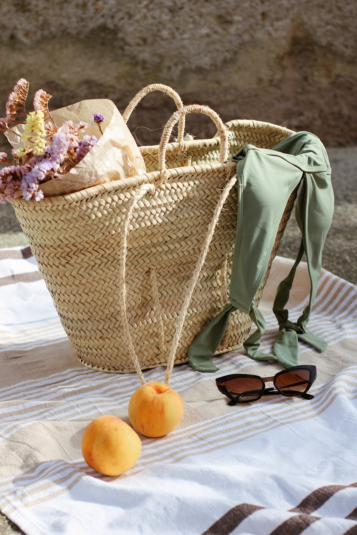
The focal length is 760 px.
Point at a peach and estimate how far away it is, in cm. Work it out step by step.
Location: (110, 446)
Edges: (89, 423), (131, 467)
Span in the image = √((131 - 89)² + (467 - 423)²) = 61 px
Actual span ≈ 7.2 cm
Distance = focal length · actual span / span in the image = 760 · 7.2 / 61 = 89.7 cm
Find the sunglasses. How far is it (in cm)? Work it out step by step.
Location: (258, 388)
Edges: (219, 389), (315, 377)
Span in the image = √((315 - 219)² + (389 - 377)²) = 97 px
Actual span ≈ 13.4 cm
Distance = focal length · actual span / span in the image = 760 · 13.4 / 97 = 105.0 cm
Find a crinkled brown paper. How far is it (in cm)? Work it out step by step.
Location: (101, 155)
Edges: (39, 184), (127, 128)
Span in the image = √((127 - 39)² + (184 - 128)²) = 104 px
Actual span ≈ 14.4 cm
Distance = focal length · actual span / span in the image = 760 · 14.4 / 104 = 105.2 cm
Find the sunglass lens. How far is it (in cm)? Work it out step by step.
Location: (244, 388)
Edges: (225, 385), (262, 390)
Span in the image = √((262 - 225)² + (390 - 385)²) = 37 px
Actual span ≈ 5.2 cm
Distance = focal length · actual span / span in the image = 760 · 5.2 / 37 = 106.8 cm
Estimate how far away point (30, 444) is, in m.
0.96
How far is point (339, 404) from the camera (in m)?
1.01
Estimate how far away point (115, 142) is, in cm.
104.2
